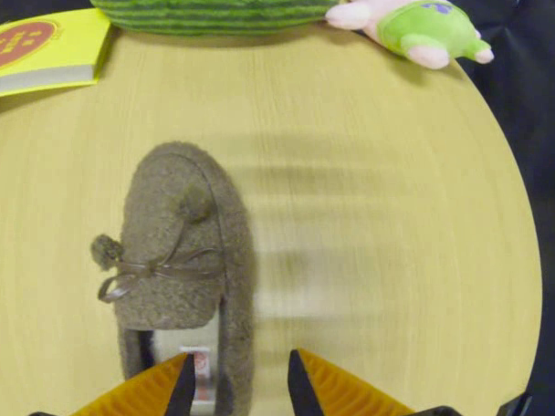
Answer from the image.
**Tell me how far into the scene the grey-brown fuzzy slipper located at x=182, y=262 sits, measured from the camera. Answer in a sentence.**
The depth of the grey-brown fuzzy slipper located at x=182, y=262 is 152 mm.

**Depth estimate for the wooden table located at x=372, y=224, please. Answer in a sentence.**
The range from the camera to the wooden table located at x=372, y=224 is 261 mm.

**How far apart are the wooden table located at x=372, y=224 and the grey-brown fuzzy slipper located at x=182, y=262 in real space, point to point? Answer in a sentence.**
The wooden table located at x=372, y=224 and the grey-brown fuzzy slipper located at x=182, y=262 sit about 176 mm from each other.

